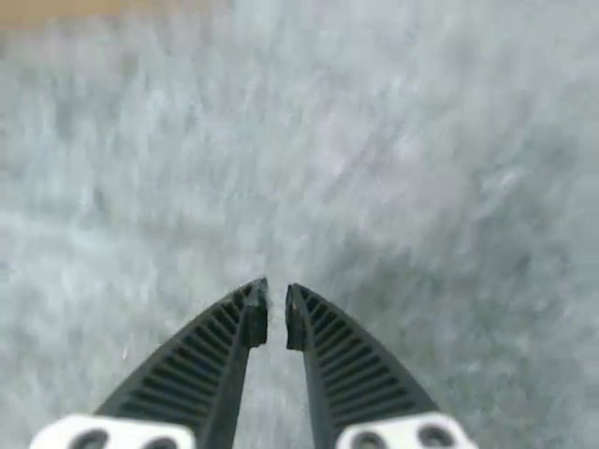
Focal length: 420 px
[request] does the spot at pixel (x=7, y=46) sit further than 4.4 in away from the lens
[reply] yes
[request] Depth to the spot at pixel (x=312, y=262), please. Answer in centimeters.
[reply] About 18.5 cm.
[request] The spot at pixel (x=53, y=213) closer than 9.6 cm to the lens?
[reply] no
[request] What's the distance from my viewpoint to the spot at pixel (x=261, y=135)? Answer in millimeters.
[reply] It's about 204 mm away.
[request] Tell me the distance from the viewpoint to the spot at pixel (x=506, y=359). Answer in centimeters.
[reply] Somewhere near 17.0 cm.
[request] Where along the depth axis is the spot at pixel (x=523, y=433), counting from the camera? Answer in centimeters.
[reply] 16.2 cm or so.
